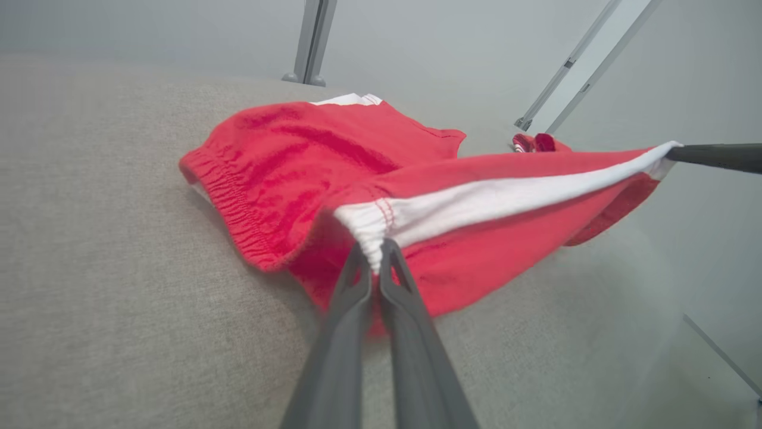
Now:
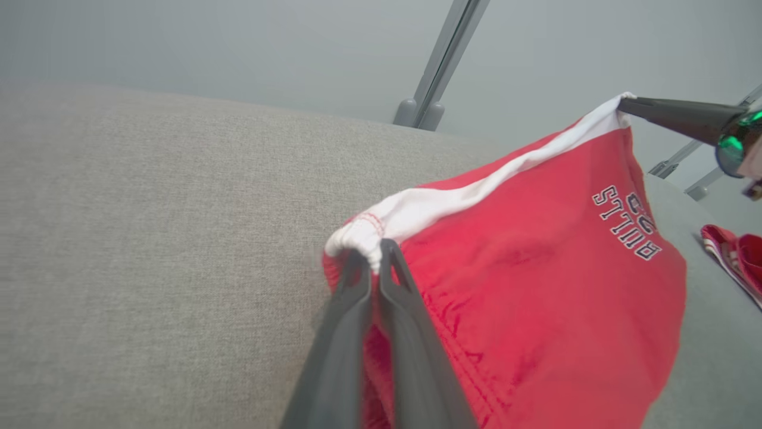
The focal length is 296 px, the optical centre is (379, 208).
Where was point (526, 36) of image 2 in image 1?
[381, 15]
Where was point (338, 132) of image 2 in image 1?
[201, 81]
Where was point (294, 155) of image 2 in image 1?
[159, 94]
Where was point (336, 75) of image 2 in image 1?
[212, 57]
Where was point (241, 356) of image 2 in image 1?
[118, 196]
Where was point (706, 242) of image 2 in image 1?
[516, 146]
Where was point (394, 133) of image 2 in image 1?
[255, 83]
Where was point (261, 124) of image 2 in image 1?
[127, 76]
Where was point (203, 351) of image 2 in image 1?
[87, 195]
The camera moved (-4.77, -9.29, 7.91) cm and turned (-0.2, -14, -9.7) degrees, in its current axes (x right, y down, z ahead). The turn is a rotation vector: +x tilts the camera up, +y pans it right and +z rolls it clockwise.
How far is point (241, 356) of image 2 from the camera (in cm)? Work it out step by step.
Same point in image 1: (118, 196)
Lens distortion: too large to triangulate
Estimated depth ≈ 12.4 cm
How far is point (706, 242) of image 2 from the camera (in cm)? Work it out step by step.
Same point in image 1: (516, 146)
Lens distortion: too large to triangulate
Estimated depth ≈ 33.3 cm
